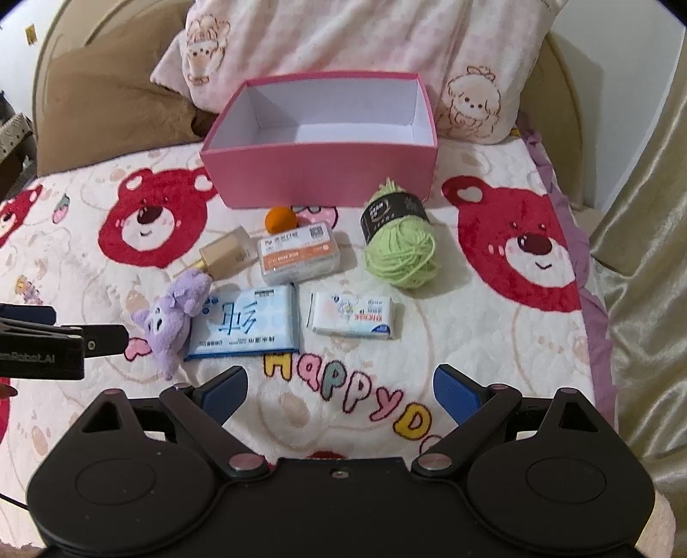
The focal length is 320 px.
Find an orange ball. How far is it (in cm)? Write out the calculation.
Position in the image: (280, 219)
Edge pixels: (264, 224), (295, 214)
Span in pixels = √((295 - 264)² + (224 - 214)²) = 33 px
Real span ≈ 3.7 cm
Depth = focal length · real span / span in pixels = 320 · 3.7 / 33 = 35.9 cm
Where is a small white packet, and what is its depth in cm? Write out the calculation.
Position in the image: (354, 315)
Edge pixels: (309, 312), (392, 319)
Span in pixels = √((392 - 309)² + (319 - 312)²) = 83 px
Real span ≈ 8.2 cm
Depth = focal length · real span / span in pixels = 320 · 8.2 / 83 = 31.6 cm
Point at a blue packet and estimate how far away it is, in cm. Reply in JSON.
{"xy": [247, 323], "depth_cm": 30.2}
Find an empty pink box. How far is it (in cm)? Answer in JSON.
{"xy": [322, 180], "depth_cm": 35.7}
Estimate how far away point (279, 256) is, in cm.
32.3
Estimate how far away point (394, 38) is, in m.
0.37
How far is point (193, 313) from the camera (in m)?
0.28
